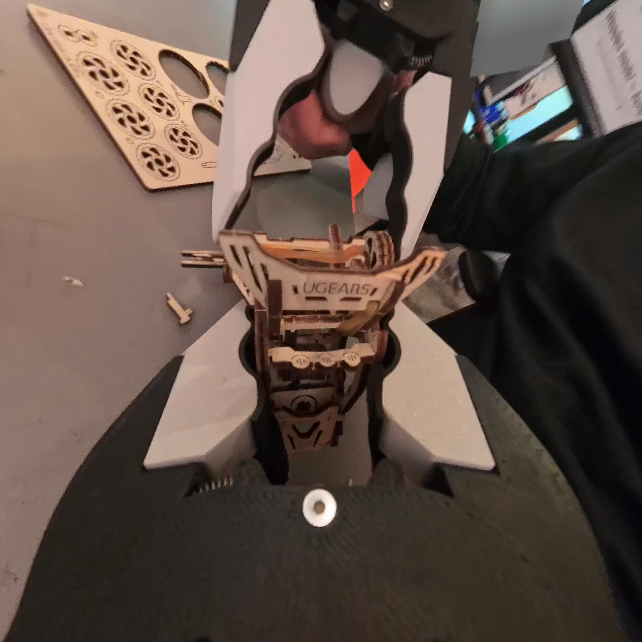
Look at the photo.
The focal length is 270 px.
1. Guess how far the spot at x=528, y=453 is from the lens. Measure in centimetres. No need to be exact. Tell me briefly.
Roughly 6 centimeters.
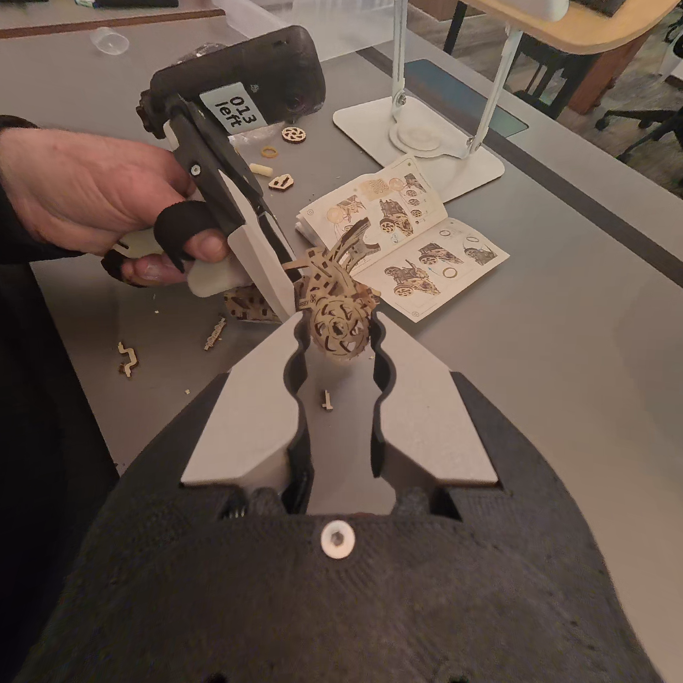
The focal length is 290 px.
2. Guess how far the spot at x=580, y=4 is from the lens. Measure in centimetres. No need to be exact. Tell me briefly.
Roughly 22 centimeters.
